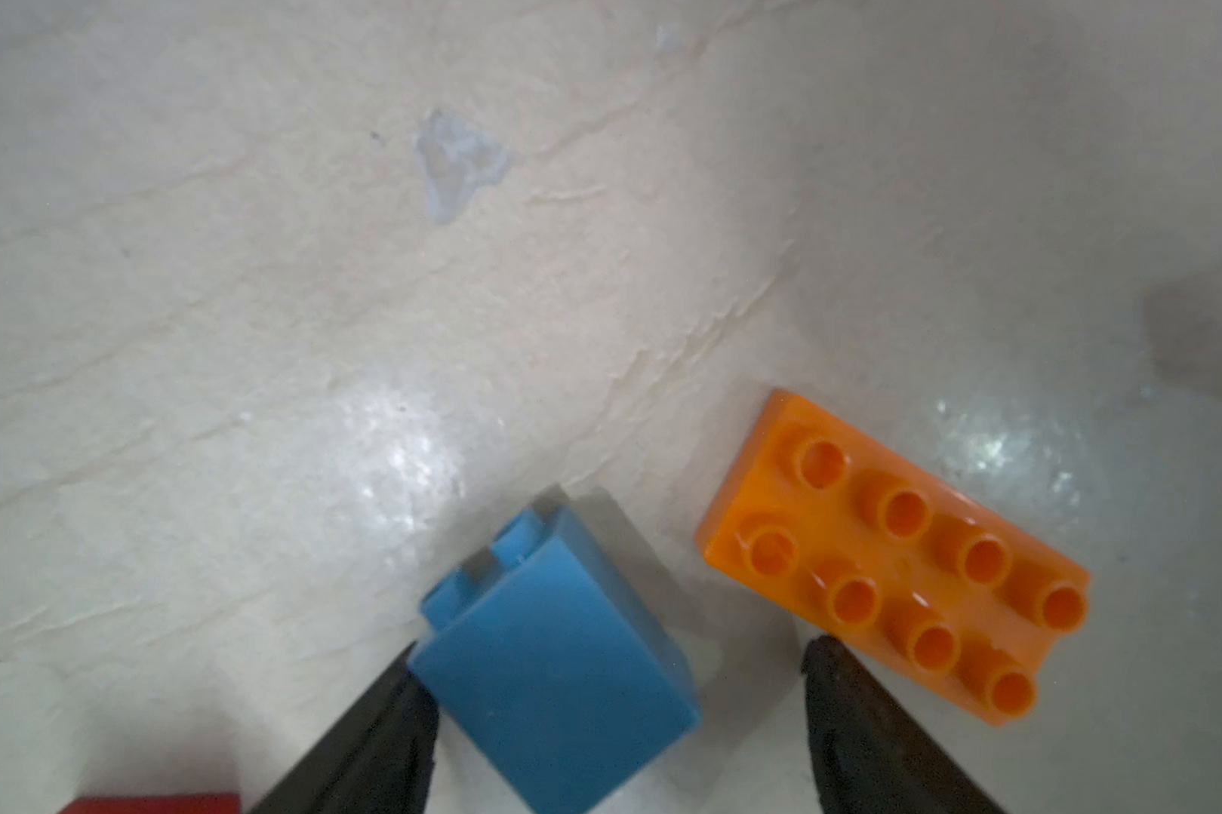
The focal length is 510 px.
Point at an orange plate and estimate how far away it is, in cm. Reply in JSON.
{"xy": [829, 523], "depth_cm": 8.9}
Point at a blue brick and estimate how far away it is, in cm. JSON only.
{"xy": [548, 658], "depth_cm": 8.1}
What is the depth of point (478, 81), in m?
0.090
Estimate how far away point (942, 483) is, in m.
0.096
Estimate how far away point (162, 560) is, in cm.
9.5
